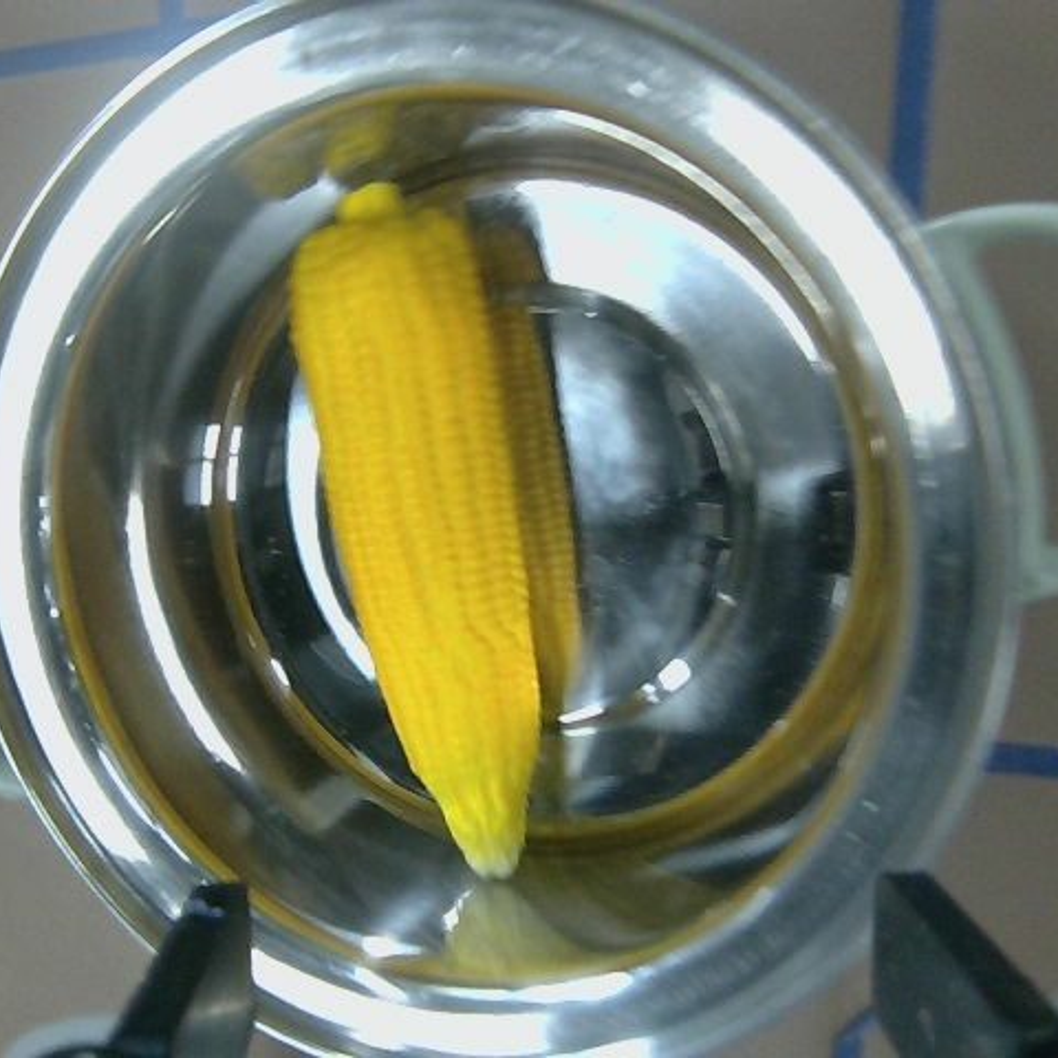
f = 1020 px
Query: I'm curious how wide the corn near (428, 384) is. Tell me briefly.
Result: To fit around the corn near (428, 384), the fingers should spread 0.070 m.
